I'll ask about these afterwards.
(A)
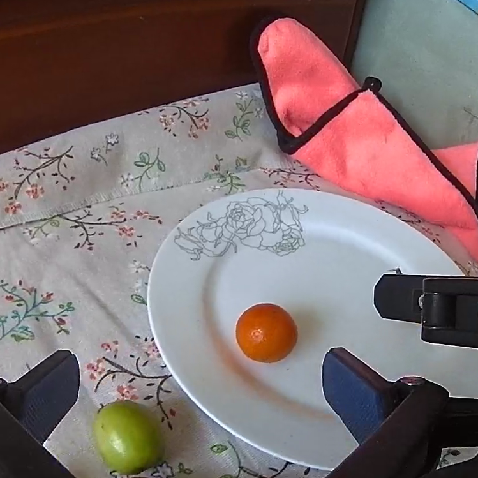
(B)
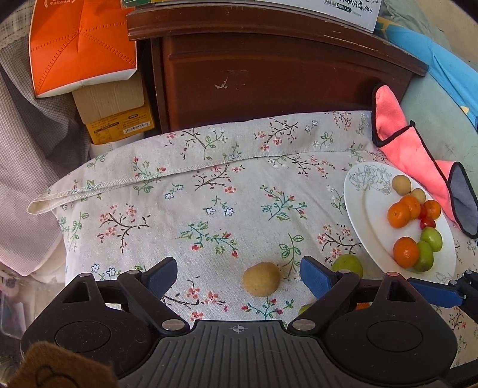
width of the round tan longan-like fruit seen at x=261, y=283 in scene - 3.0cm
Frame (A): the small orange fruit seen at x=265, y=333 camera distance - 22.1cm
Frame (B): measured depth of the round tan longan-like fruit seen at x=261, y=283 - 15.9cm
